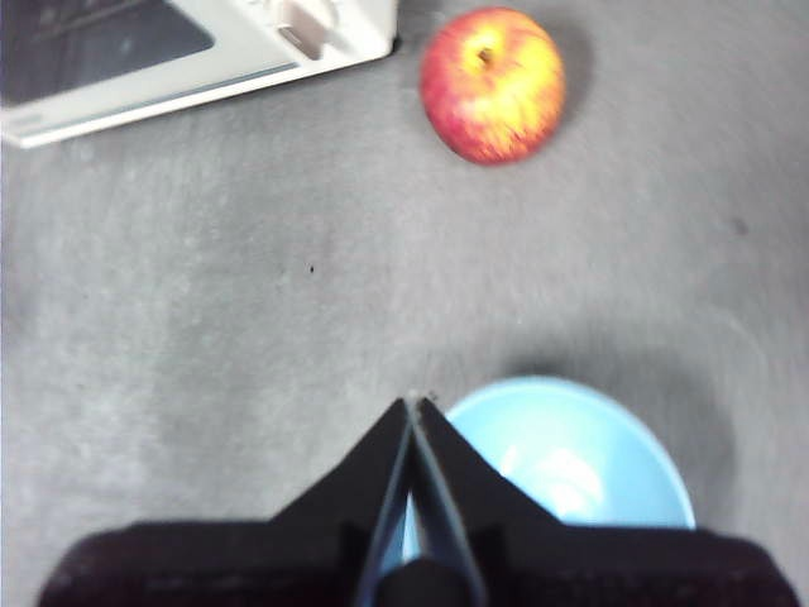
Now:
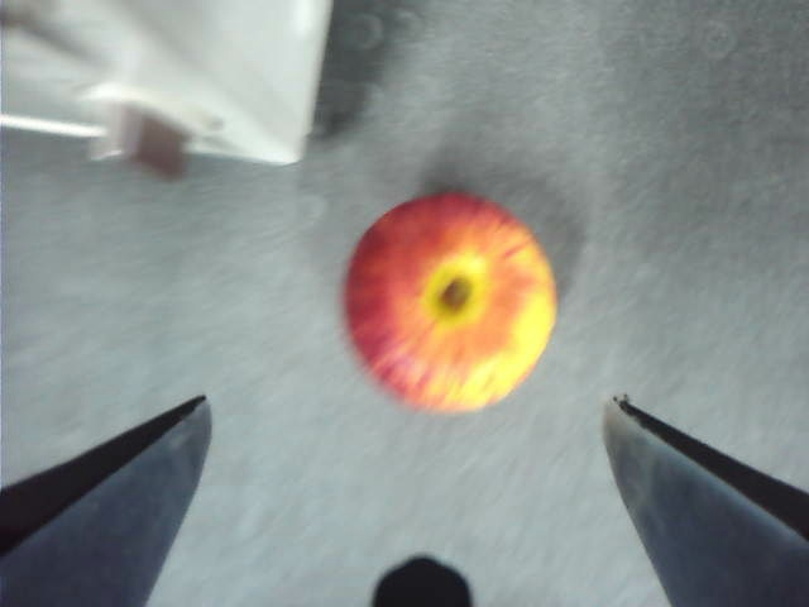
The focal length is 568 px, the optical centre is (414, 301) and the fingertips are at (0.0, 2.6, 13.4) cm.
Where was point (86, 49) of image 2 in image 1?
out of view
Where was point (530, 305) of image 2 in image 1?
[530, 44]
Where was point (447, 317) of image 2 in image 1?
[480, 70]
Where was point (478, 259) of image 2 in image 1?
[493, 32]
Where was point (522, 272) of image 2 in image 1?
[521, 27]
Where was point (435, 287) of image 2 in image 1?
[469, 56]
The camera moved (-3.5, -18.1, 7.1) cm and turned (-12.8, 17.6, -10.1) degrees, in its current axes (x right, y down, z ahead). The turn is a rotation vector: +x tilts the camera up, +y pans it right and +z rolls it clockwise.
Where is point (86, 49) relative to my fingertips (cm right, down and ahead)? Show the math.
Same point in image 1: out of view, so can't triangulate
Depth ≈ 13.1 cm
Right of the camera = (x - centre x) * depth / focal length = (86 - 414) * 13.1 / 568 = -7.6 cm
Down from the camera = (y - centre y) * depth / focal length = (49 - 301) * 13.1 / 568 = -5.8 cm
From the fingertips = (right, down, depth) - fingertips = (-7.6, -5.8, 13.1) - (0.0, 2.6, 13.4) = (-7.6, -8.4, -0.3) cm
Between the fingers? no
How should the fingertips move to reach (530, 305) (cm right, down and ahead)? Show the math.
Same point in image 1: (530, 44)
Lens distortion: small
Corrected for the turn = (530, 44) rotated by (12.8, -17.6, 10.1) degrees = (417, -106)
Parallax in y = -106 - 305 = -411 px
Pixels from centre = -106 - 301 = -407 px
Depth = (focal length * move down - pixels from centre * move ahead) / parallax = (568 * (-18.1) - (-407) * 7.1) / (-411) = (-10280.8 - (-2889.7)) / (-411) = -7391.1 / (-411) = 18.0 cm
Right of the camera = (x - centre x) * depth / focal length = (530 - 414) * 18.0 / 568 = 3.7 cm
Down from the camera = (y - centre y) * depth / focal length = (305 - 301) * 18.0 / 568 = 0.1 cm
From the fingertips = (right, down, depth) - fingertips = (3.7, 0.1, 18.0) - (0.0, 2.6, 13.4) = (3.7, -2.5, 4.6) cm
Between the fingers? no
